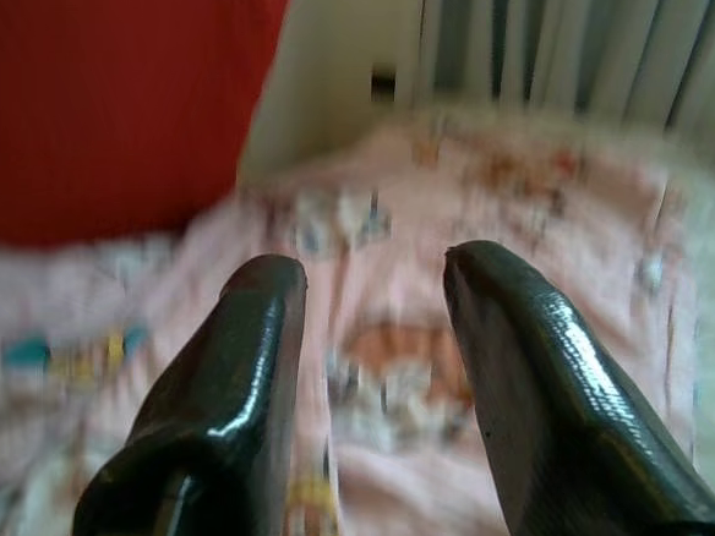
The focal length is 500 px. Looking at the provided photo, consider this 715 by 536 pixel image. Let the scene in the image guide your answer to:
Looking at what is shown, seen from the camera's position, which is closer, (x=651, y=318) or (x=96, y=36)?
(x=96, y=36)

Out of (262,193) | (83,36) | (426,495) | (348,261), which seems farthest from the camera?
(262,193)

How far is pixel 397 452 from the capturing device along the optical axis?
0.394 m

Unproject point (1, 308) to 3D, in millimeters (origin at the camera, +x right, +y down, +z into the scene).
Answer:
(-318, 37, 439)

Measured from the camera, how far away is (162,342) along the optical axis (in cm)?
48.1

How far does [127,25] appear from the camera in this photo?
461 mm

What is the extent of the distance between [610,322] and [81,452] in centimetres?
55.5

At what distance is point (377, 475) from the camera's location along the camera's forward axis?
0.366 meters

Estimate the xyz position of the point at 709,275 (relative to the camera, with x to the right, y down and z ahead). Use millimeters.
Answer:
(518, 12, 703)

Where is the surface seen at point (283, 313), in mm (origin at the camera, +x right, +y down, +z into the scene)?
(-11, 7, 73)

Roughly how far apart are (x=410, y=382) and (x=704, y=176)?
85.6cm

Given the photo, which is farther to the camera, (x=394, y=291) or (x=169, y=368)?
(x=394, y=291)

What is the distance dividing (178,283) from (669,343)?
1.873 ft

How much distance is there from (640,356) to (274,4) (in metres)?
0.591

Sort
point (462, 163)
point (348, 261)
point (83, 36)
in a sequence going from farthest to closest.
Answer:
point (462, 163)
point (348, 261)
point (83, 36)

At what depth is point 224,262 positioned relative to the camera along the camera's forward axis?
24.49 inches

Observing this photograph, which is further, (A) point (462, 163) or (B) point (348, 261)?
(A) point (462, 163)

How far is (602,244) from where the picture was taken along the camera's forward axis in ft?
2.394

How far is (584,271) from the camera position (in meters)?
0.663

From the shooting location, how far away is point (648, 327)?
575 millimetres

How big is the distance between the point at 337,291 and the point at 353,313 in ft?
0.145

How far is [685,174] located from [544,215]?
0.407m

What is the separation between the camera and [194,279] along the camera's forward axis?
22.39 inches
